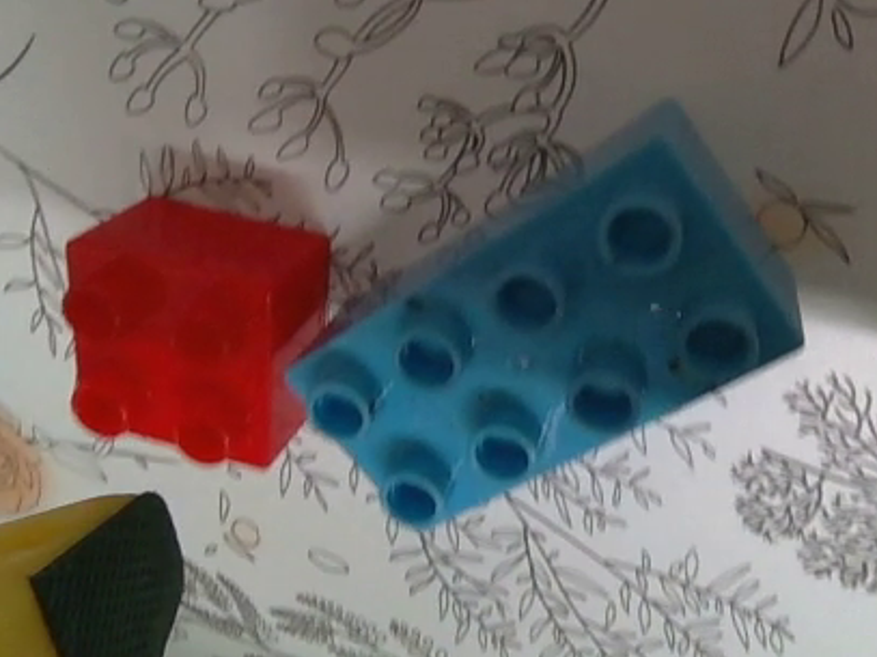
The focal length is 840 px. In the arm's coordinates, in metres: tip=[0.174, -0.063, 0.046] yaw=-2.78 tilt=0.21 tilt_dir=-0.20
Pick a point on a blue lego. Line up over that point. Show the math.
Blue lego: pixel (552, 352)
Where the gripper would land: (575, 444)
Error right in the image ≈ -0.003 m
Error up in the image ≈ 0.013 m
Image right, in the arm's axes = (cos(yaw), sin(yaw)) = (cos(-2.78), sin(-2.78)) = (-0.935, -0.354)
Image up, in the arm's axes = (-sin(yaw), cos(yaw)) = (0.354, -0.935)
Move = error right × image right + error up × image up = -0.003 × (-0.935, -0.354) + 0.013 × (0.354, -0.935) = (0.007, -0.011) m
New position = tip + move = (0.174, -0.063) + (0.007, -0.011) = (0.181, -0.074) m
Distance to move = √(0.007² + (-0.011)²) = 0.013 m
Already lined up (within 0.02 m)? 0.013 < 0.02, so yes
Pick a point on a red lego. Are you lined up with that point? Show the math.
Red lego: pixel (197, 330)
Where the gripper would land: (575, 444)
Error right in the image ≈ -0.053 m
Error up in the image ≈ 0.012 m
Image right, in the arm's axes = (cos(yaw), sin(yaw)) = (cos(-2.78), sin(-2.78)) = (-0.935, -0.354)
Image up, in the arm's axes = (-sin(yaw), cos(yaw)) = (0.354, -0.935)
Move = error right × image right + error up × image up = -0.053 × (-0.935, -0.354) + 0.012 × (0.354, -0.935) = (0.054, 0.008) m
New position = tip + move = (0.174, -0.063) + (0.054, 0.008) = (0.228, -0.055) m
Distance to move = √(0.054² + 0.008²) = 0.055 m
Lined up (within 0.02 m)? 0.055 ≥ 0.02, so no
